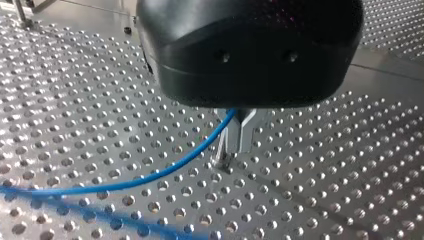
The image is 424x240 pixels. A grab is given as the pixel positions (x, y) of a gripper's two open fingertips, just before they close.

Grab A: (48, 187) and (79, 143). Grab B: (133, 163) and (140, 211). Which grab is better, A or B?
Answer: B

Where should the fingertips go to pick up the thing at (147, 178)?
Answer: [[110, 114], [240, 153]]

